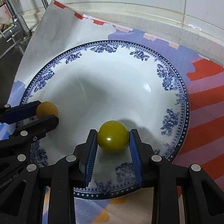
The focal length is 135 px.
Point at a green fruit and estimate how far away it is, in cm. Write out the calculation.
Pixel: (113, 136)
Edge pixels: (113, 120), (113, 153)
Apparent size = 153 - 120 = 33 px
Real size ~ 2.9 cm
Depth = focal length * real size / apparent size = 135 * 2.9 / 33 = 11.9 cm
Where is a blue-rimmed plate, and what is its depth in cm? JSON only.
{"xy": [174, 86], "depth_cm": 14.5}
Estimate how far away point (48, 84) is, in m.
0.18
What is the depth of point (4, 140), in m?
0.08
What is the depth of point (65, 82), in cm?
18.3
